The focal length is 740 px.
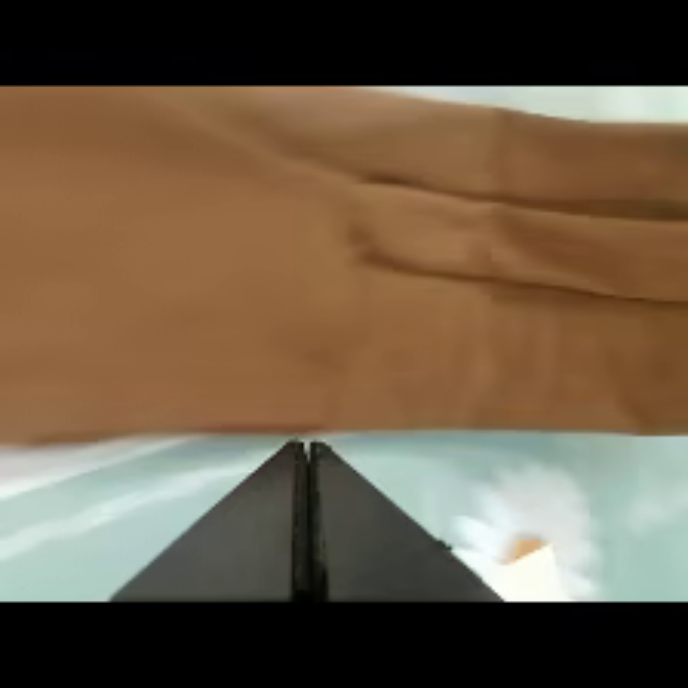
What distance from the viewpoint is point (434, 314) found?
38.6cm

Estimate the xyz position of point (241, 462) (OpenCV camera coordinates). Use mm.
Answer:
(-36, 48, 334)

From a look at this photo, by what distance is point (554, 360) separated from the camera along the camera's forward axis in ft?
1.386

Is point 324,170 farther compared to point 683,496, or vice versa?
point 683,496

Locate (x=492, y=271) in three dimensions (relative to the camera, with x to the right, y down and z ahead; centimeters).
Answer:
(9.4, -4.6, 40.4)

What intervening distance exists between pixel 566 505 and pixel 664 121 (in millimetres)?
258

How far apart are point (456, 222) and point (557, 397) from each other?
0.120 metres

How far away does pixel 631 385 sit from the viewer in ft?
1.488

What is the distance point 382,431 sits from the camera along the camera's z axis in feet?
1.214

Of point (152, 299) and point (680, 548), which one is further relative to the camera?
point (680, 548)

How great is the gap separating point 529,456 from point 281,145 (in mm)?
219

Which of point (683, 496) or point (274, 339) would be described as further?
point (683, 496)

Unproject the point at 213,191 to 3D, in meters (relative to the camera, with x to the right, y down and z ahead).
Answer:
(-0.048, -0.073, 0.330)

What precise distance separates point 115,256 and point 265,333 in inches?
2.95

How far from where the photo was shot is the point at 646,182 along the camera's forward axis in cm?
46.0

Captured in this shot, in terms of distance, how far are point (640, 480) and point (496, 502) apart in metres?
0.118

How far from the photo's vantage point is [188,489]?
321mm

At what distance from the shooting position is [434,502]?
1.263 feet

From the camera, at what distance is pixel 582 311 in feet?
1.435

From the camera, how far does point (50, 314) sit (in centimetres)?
29.4

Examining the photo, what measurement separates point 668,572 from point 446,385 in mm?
216
